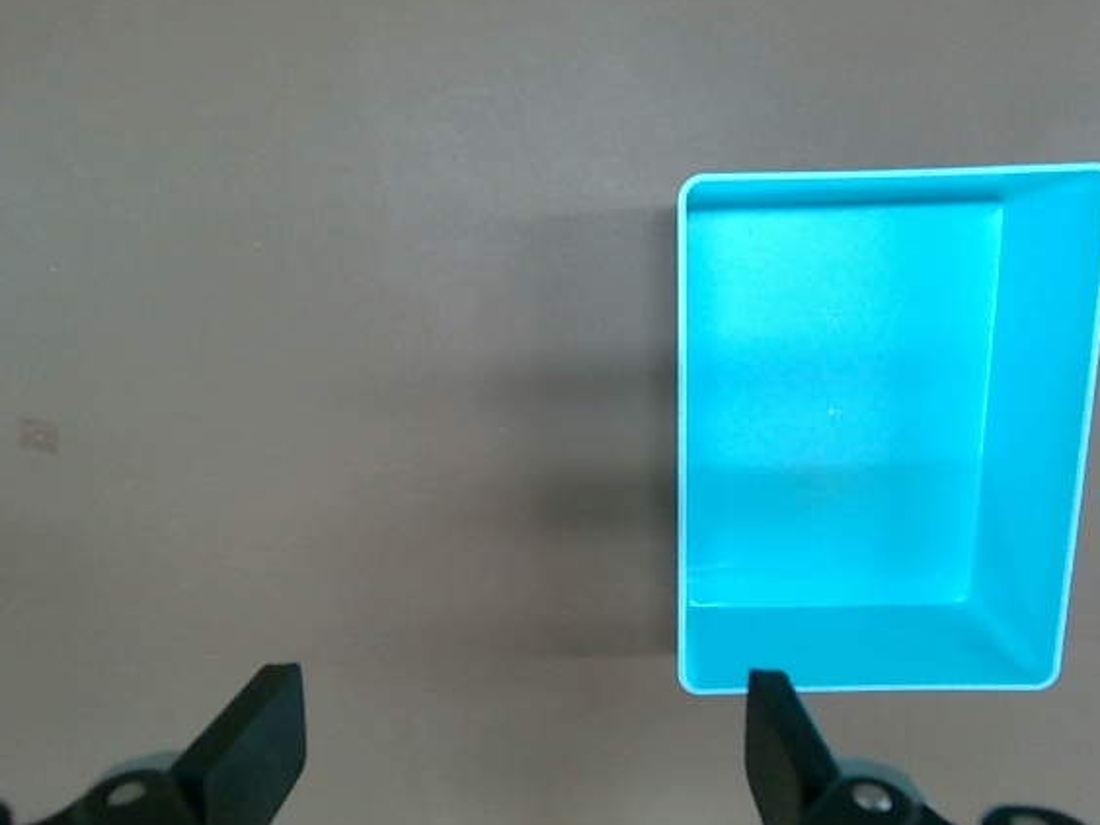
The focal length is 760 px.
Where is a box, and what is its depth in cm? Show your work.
Position in the image: (1044, 430)
Endpoints: (679, 429), (1089, 429)
Span in the image = 1089 - 679 = 410 px
True span: about 25.0 cm
Depth = focal length * true span / span in the image = 760 * 25.0 / 410 = 46.3 cm
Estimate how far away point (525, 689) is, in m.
0.597
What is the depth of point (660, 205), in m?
0.514
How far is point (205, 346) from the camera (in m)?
0.546
